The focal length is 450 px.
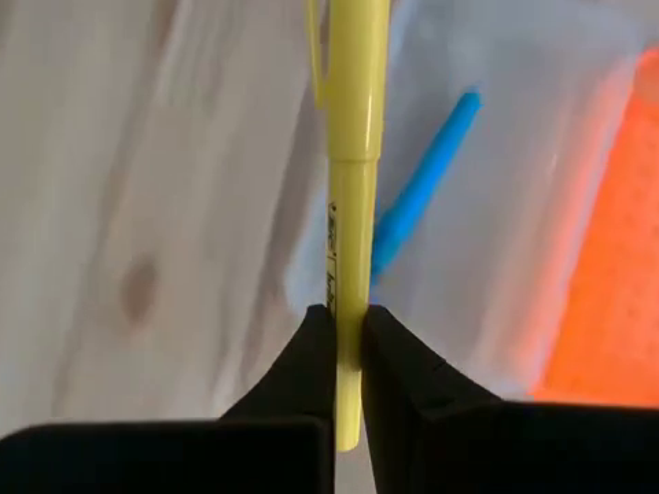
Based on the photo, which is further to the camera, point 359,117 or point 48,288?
point 48,288

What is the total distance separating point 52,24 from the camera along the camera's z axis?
0.254 metres

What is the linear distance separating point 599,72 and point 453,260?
15.6 centimetres

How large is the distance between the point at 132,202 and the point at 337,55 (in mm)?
200

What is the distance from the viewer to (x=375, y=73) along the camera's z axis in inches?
3.28

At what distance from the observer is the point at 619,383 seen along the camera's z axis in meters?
0.263

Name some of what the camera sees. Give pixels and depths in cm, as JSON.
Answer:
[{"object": "yellow pen", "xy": [345, 165], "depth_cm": 8.9}]

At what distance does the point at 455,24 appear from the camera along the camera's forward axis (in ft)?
0.926

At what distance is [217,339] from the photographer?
0.243 metres

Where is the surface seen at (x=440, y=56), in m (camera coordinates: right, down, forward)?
(0.068, -0.117, 0.278)

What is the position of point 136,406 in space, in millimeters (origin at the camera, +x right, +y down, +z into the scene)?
(-105, 87, 234)

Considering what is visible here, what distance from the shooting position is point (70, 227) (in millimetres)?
241

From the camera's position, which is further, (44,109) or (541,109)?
(541,109)

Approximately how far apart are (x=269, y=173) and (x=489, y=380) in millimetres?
172

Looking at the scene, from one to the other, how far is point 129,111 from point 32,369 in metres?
0.155

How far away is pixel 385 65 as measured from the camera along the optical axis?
0.085m

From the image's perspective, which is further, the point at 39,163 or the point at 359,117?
the point at 39,163

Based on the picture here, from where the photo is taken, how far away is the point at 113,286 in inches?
9.46
